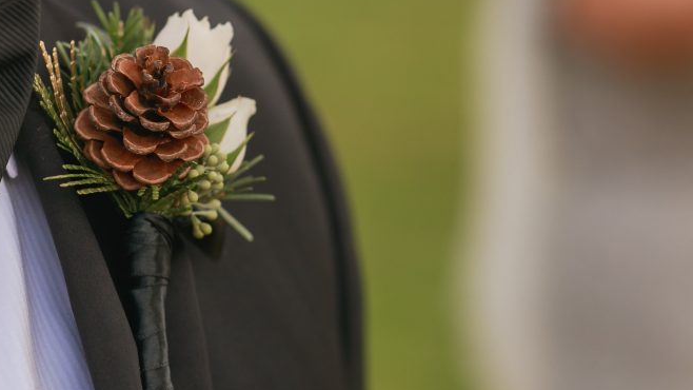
(1) the camera and the point at (303, 384) more than 100 centimetres apart?
Solution: no
(2) How far off is the black ribbon stem wrap at (150, 299) from whoever took this picture?
Solution: about 60.0 centimetres
(3) Work out how far the white flower petal at (200, 44) is from the camera's viewpoint.
Solution: about 61.8 centimetres
